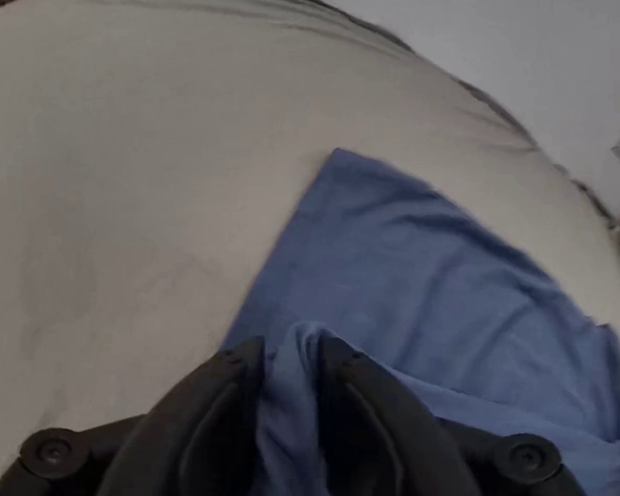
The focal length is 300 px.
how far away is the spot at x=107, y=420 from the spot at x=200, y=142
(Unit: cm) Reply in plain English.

roughly 21.1 cm

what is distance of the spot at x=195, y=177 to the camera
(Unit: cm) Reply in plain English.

Looks like 20.5 cm.

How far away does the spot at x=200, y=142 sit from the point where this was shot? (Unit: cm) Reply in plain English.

That's 22.5 cm.

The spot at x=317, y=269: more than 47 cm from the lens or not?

no

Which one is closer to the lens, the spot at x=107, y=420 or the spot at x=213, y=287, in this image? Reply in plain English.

The spot at x=107, y=420 is in front.

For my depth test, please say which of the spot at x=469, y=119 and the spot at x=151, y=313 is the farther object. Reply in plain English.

I'd go with the spot at x=469, y=119.

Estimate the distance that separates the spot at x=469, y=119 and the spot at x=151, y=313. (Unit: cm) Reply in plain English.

Roughly 65.5 cm.

